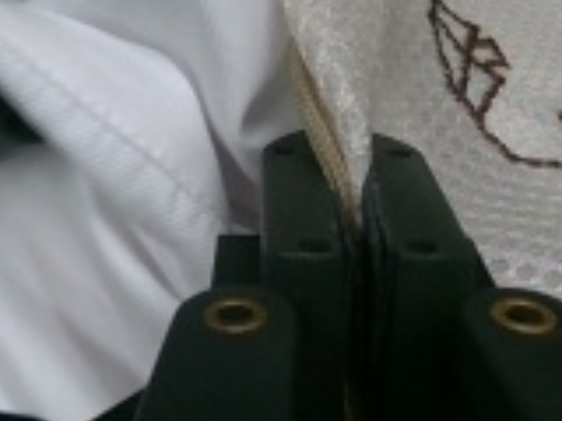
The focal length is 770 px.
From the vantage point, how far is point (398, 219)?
8.1 centimetres

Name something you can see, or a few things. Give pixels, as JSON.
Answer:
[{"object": "garment", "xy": [57, 240]}]

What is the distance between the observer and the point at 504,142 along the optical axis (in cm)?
18.2

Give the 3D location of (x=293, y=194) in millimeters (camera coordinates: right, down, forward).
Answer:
(1, -2, 89)

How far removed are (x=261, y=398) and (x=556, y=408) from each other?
0.072 feet

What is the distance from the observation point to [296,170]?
9.6 centimetres

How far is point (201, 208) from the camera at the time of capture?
10.7cm

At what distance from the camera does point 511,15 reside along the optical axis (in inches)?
7.87

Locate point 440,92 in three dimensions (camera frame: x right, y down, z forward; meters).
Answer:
(0.039, -0.029, 0.185)

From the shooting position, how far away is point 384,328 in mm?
78

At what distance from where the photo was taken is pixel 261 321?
0.068 m

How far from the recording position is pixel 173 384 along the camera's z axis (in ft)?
0.198
